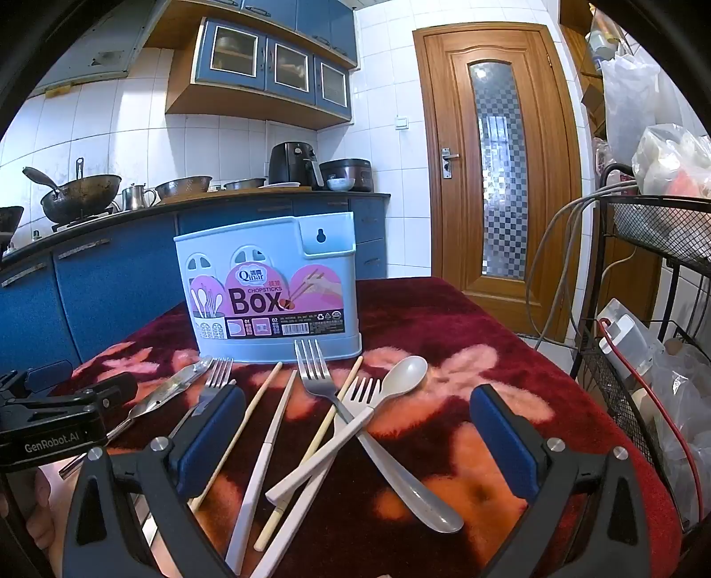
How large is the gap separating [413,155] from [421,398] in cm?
157.9

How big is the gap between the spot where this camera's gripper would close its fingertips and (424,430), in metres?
0.065

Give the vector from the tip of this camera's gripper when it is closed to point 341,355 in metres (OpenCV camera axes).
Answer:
(-0.017, 0.011, 0.144)

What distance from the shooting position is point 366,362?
0.862 feet

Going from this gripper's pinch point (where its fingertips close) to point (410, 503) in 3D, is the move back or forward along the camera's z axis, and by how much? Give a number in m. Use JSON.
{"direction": "back", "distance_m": 0.026}

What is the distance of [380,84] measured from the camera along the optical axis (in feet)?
4.281

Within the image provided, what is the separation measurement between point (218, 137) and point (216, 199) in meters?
0.738

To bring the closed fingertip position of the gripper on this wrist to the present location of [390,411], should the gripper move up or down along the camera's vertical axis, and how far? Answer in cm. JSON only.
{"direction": "down", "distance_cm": 3.5}

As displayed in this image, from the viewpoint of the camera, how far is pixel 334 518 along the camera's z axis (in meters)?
0.103

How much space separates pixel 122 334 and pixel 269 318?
0.589 meters

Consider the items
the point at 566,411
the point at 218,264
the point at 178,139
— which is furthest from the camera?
the point at 178,139

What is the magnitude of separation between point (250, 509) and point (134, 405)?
0.542 feet

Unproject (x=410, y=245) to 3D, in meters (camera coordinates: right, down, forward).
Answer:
(0.332, -0.388, 1.619)

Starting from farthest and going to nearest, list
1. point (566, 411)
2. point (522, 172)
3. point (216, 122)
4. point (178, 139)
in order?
1. point (522, 172)
2. point (216, 122)
3. point (178, 139)
4. point (566, 411)

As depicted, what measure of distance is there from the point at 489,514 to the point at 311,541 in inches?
3.37

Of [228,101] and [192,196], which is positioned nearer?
[192,196]

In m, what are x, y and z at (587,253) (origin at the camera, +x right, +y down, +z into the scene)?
(1.214, -0.292, 1.027)

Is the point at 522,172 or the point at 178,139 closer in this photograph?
the point at 178,139

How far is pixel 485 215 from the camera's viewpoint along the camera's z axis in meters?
1.318

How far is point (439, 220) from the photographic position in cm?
146.1

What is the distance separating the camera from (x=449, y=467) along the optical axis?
12.7 centimetres

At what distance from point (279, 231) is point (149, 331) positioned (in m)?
0.321

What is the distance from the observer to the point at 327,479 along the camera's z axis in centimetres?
12.6

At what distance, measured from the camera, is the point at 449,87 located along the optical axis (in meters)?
1.117

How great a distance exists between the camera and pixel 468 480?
0.115 meters

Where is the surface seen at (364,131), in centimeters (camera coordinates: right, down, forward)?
(4.9, -114.4, 149.5)

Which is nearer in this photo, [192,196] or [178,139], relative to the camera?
[192,196]
